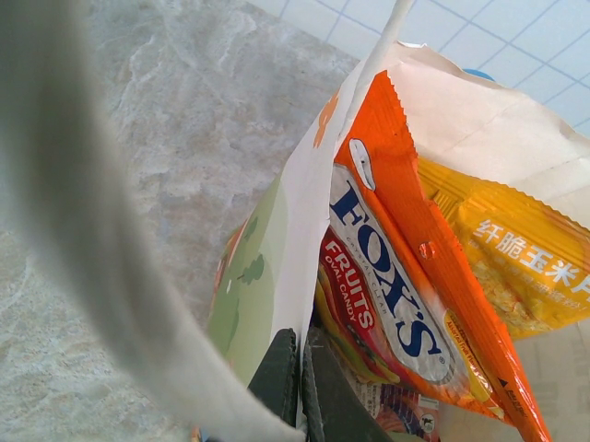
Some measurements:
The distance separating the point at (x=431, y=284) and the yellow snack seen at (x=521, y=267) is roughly 0.04 metres.
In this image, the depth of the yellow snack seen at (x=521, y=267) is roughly 0.14 metres.
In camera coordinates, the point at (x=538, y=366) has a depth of 0.18 metres.
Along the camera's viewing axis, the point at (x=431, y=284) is 0.13 metres out.
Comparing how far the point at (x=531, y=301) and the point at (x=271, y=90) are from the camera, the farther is the point at (x=271, y=90).
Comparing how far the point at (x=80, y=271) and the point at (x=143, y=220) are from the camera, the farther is the point at (x=143, y=220).
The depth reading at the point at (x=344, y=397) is 0.06 metres.
